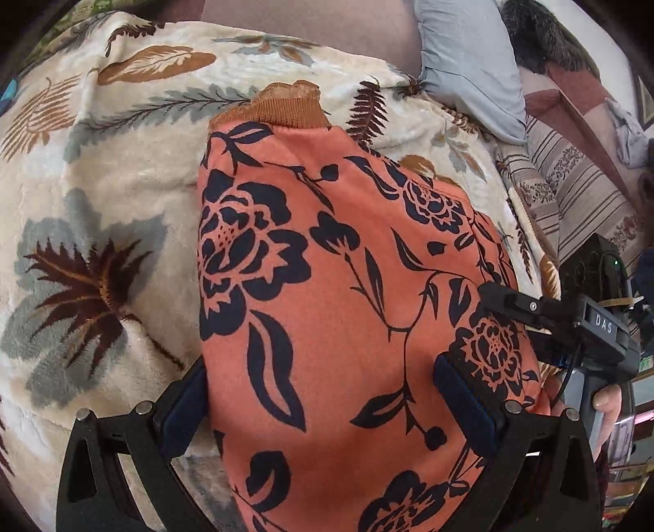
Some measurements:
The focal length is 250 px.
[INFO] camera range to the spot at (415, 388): 9.5 cm
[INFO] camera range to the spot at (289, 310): 7.9 cm
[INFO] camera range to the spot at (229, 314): 8.0 cm
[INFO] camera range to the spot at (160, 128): 13.4 cm
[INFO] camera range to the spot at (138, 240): 11.0 cm
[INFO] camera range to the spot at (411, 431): 8.4 cm
